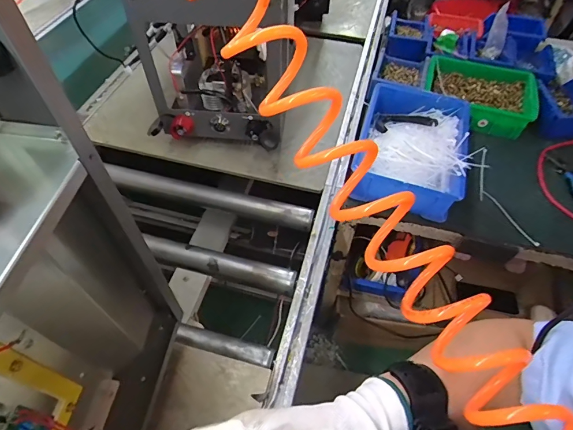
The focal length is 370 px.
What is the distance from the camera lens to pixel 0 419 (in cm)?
34.2

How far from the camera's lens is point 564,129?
792 mm

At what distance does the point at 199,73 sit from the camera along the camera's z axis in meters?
0.795

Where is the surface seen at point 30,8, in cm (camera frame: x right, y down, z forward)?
(-89.5, -72.3, 130.5)

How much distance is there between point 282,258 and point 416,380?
779 mm

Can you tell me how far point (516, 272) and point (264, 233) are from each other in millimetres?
693

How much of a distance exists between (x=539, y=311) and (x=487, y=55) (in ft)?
2.234

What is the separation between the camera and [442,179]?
2.333 ft

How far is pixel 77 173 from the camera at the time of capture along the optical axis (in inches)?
11.21

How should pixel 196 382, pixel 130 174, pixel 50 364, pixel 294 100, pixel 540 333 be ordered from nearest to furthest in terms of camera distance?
pixel 294 100 → pixel 540 333 → pixel 50 364 → pixel 196 382 → pixel 130 174

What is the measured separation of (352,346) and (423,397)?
1.114m

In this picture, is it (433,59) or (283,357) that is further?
(433,59)

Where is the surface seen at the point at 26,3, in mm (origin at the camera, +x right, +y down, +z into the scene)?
(-898, -730, 1289)

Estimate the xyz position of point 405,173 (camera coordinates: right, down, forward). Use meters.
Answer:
(0.229, -0.079, 0.716)

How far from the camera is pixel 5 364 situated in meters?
0.328

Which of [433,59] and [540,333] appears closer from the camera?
[540,333]

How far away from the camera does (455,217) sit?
69.1 cm

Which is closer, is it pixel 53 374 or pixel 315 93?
pixel 315 93

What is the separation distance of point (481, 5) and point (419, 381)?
4.884 feet

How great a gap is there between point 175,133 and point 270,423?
66.4 centimetres

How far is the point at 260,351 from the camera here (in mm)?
612

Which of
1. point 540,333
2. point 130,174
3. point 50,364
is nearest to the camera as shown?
point 540,333

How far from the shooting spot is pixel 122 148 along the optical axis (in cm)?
87.3
